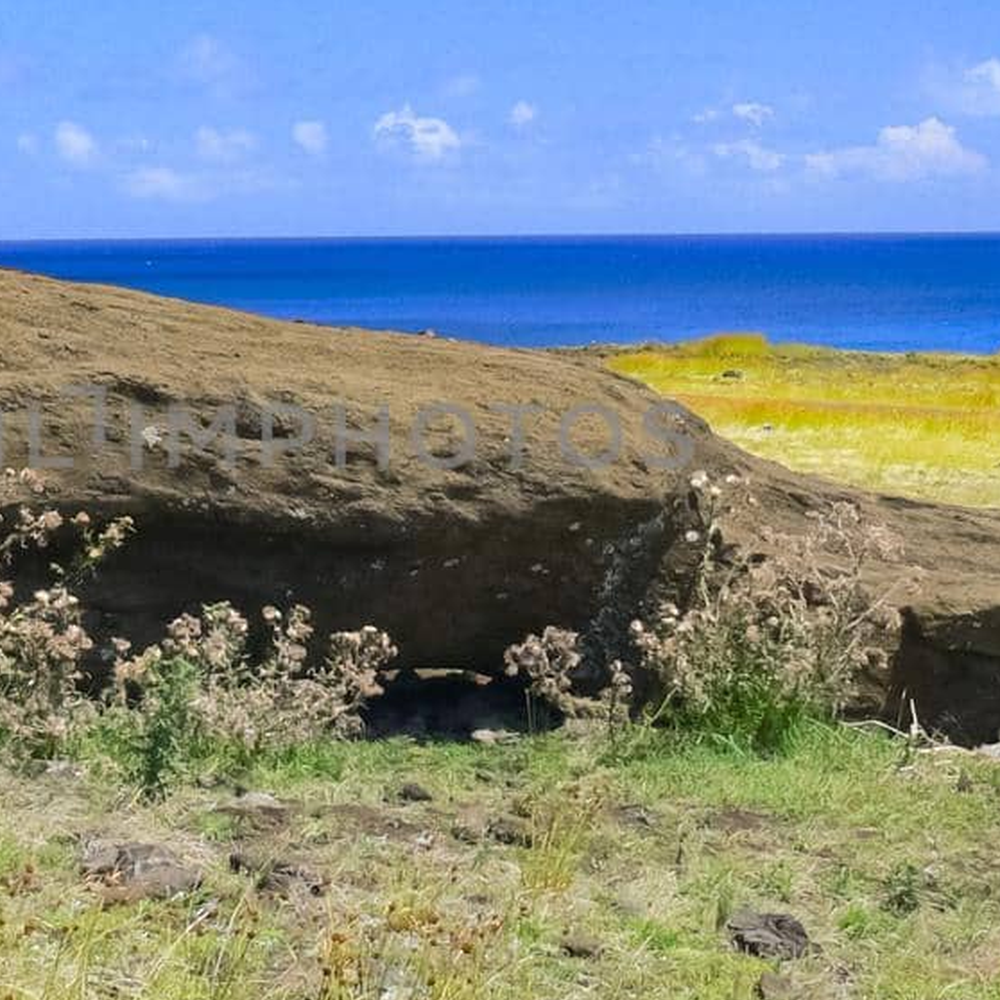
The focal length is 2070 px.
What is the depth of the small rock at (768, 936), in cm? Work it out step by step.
Edge pixels: (726, 932), (810, 940)
Real size ≈ 27.9 cm
Size in pixels = √((810 - 726)² + (940 - 932)²) = 84 px
Distance from the camera = focal length × real size / size in pixels = 2070 × 27.9 / 84 = 687.5 cm
